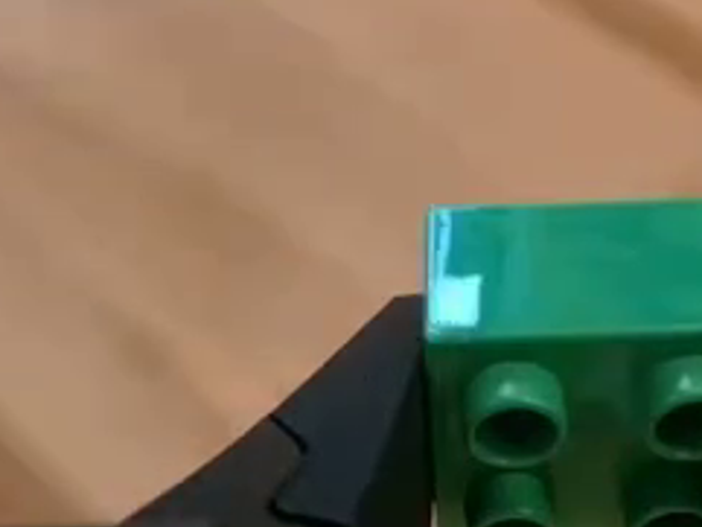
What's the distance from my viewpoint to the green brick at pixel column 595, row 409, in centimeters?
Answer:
Somewhere near 8.9 centimeters.
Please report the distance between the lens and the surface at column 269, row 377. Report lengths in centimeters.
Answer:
Its depth is about 25.3 centimeters.
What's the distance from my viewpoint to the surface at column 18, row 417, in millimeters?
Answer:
It's 274 millimeters away.
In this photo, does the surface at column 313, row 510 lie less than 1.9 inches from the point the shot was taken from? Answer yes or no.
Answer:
No
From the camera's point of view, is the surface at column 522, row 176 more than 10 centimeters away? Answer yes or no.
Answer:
Yes
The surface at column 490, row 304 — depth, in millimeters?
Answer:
88 millimeters, roughly.
